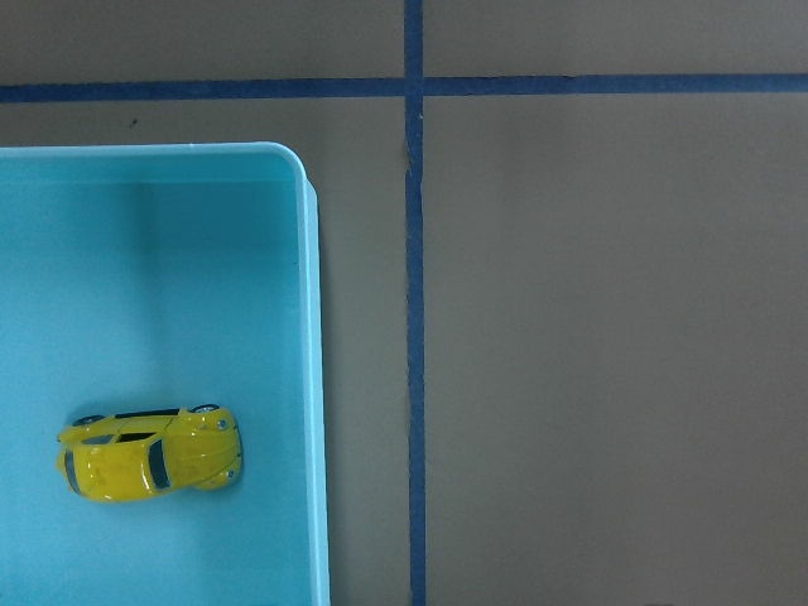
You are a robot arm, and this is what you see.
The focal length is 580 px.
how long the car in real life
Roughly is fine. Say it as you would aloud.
one hundred two millimetres
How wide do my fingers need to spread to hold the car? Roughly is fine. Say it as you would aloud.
fifty-one millimetres
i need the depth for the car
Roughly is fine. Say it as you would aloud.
three hundred twenty-three millimetres
